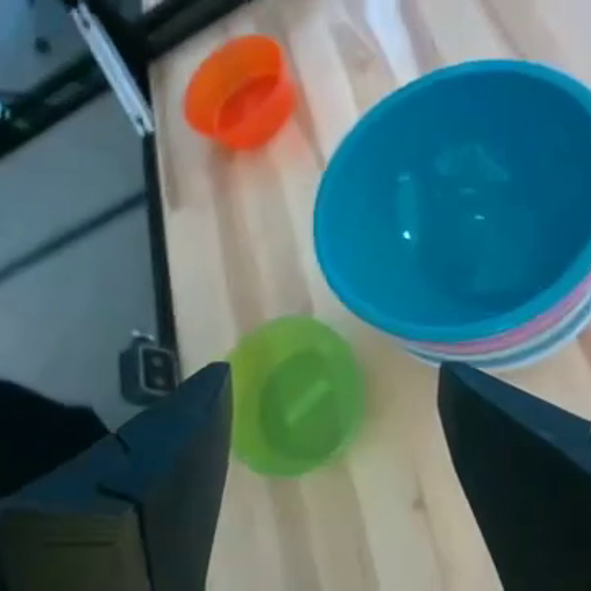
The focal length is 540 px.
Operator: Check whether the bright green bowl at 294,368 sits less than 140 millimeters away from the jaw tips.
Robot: no
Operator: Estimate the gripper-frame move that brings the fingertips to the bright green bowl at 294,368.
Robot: left 13 millimeters, down 157 millimeters, forward 297 millimeters
